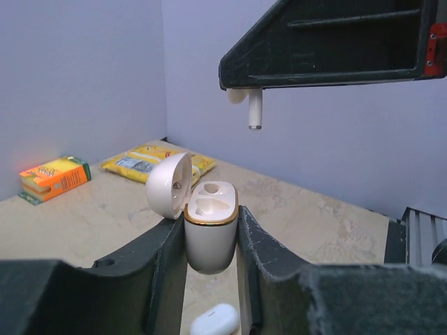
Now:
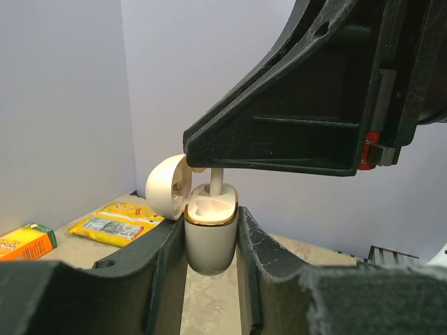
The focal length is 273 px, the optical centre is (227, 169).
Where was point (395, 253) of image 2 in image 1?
[433, 217]
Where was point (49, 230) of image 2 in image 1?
[84, 163]
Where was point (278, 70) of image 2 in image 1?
moved
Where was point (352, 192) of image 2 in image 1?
[393, 149]
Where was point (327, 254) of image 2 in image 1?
[358, 211]
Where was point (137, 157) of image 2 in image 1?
[168, 102]
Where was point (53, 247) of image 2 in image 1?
[87, 179]
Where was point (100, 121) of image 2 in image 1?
[134, 60]
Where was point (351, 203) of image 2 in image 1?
[391, 160]
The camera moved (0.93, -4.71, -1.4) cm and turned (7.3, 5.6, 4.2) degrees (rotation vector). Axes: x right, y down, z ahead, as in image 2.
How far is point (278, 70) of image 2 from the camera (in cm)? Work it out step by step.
Same point in image 1: it moved, so can't triangulate
Estimated depth ≈ 11.6 cm
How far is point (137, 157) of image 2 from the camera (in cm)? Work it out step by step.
Same point in image 1: (168, 102)
Lens distortion: small
Corrected for the turn = (168, 102) rotated by (-7.3, -5.6, -4.2) degrees = (137, 142)
Disparity in y = 142 - 157 = -15 px
Pixels from centre = 142 - 169 = -27 px
Depth = (focal length * move down - pixels from centre * move ahead) / disparity = (273 * (-4.71) - (-27) * (-1.4)) / (-15) = (-1285.83 - 37.8) / (-15) = -1323.63 / (-15) = 88.2 cm
